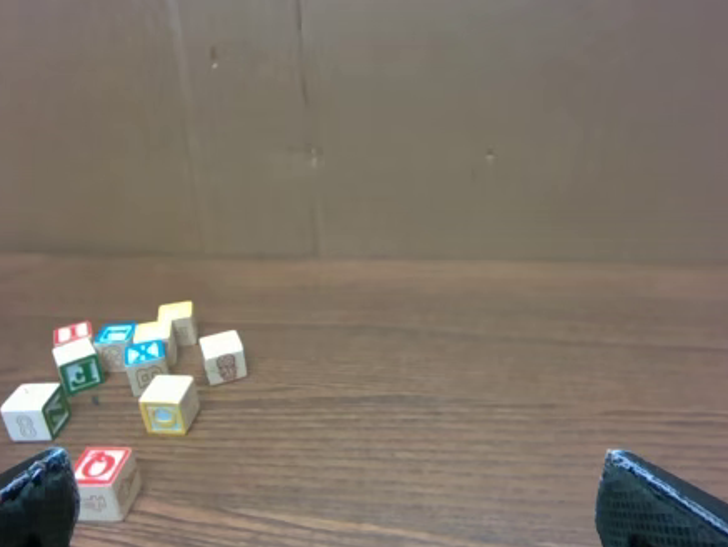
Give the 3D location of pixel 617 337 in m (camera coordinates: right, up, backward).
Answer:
(0.215, -0.055, -0.471)

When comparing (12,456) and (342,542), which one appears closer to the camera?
(342,542)

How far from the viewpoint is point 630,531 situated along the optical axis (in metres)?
0.086

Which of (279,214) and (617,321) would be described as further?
(279,214)

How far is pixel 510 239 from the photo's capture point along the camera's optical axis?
616mm

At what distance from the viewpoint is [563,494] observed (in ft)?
1.054

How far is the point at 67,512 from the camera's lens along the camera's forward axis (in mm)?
89

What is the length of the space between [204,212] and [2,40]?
0.308m

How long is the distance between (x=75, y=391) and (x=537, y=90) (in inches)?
19.97

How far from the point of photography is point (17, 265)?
2.231 ft

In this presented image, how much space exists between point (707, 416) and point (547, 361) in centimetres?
11.2

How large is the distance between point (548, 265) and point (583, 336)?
145mm

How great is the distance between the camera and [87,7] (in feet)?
1.910

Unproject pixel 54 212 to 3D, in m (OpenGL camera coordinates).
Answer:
(-0.416, 0.082, -0.700)

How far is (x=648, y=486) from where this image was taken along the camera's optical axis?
0.082 m

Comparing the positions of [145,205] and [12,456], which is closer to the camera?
[12,456]

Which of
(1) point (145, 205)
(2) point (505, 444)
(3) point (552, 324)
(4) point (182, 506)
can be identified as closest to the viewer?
(4) point (182, 506)

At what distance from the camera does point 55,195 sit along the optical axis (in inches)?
27.11

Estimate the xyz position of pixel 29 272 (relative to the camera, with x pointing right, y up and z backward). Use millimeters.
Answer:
(-426, 1, -660)

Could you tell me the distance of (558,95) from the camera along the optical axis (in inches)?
21.56

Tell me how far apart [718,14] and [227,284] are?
0.540m

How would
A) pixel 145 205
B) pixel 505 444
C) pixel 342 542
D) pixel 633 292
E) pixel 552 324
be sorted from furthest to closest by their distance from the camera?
pixel 145 205 > pixel 633 292 > pixel 552 324 > pixel 505 444 > pixel 342 542

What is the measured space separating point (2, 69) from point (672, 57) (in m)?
0.735
